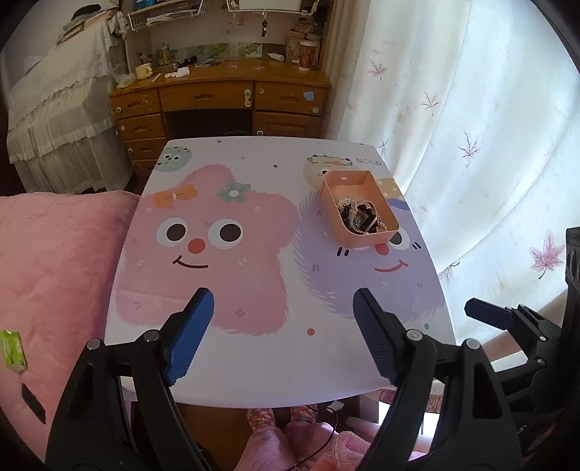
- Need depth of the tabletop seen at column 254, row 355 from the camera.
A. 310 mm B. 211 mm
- A. 310 mm
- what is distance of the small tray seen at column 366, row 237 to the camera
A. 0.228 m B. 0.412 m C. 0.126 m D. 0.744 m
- B. 0.412 m
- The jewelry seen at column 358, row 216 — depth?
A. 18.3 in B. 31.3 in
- A. 18.3 in
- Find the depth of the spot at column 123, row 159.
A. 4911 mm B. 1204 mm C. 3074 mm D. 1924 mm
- B. 1204 mm
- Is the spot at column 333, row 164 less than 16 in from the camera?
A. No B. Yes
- A. No
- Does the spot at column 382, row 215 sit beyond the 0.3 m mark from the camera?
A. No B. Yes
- B. Yes
